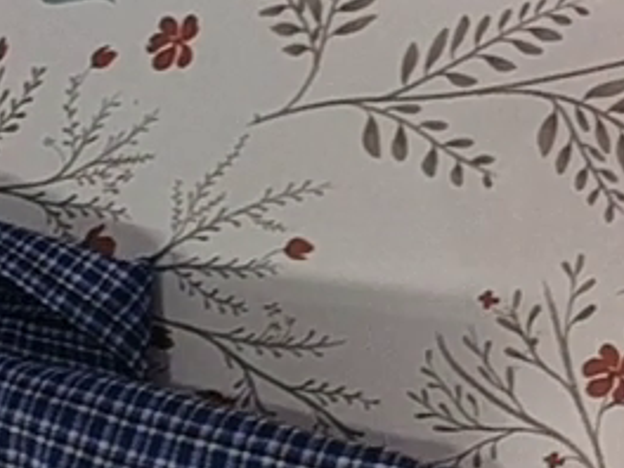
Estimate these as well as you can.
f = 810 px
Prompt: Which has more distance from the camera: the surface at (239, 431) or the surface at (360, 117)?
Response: The surface at (360, 117)

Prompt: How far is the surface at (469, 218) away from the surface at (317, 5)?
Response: 6.8 cm

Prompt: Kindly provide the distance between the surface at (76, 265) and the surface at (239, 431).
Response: 7.2 cm

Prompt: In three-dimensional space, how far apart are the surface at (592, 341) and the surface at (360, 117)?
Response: 7.7 cm

